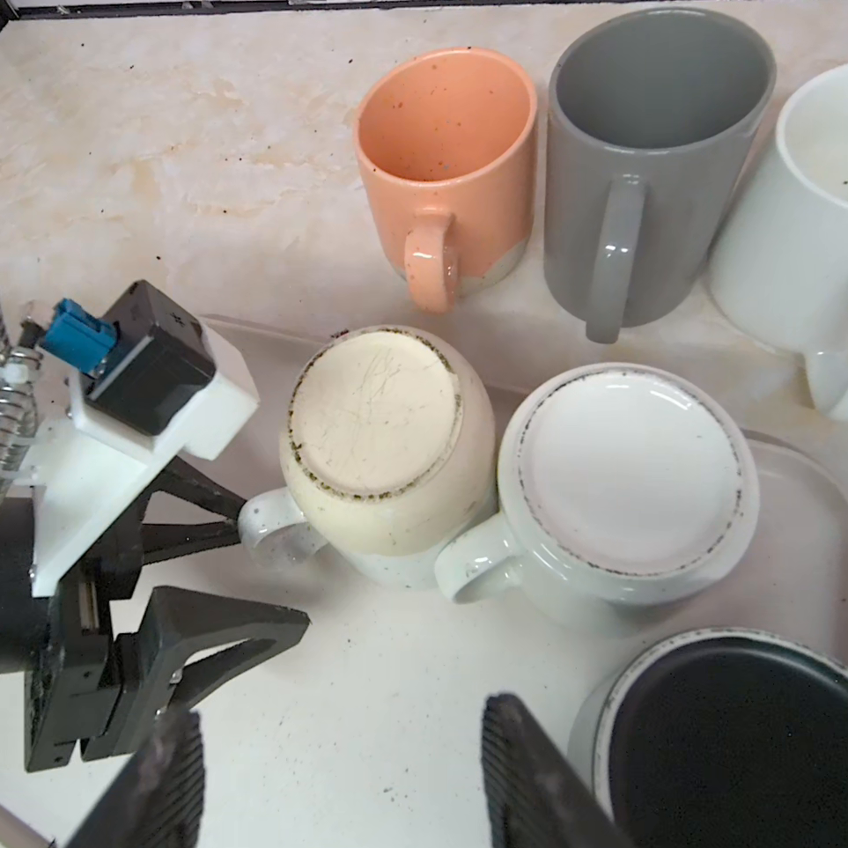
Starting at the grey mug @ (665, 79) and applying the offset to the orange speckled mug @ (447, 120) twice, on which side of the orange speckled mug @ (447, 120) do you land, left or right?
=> Left.
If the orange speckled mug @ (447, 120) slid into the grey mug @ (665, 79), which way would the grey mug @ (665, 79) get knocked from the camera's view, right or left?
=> Right.
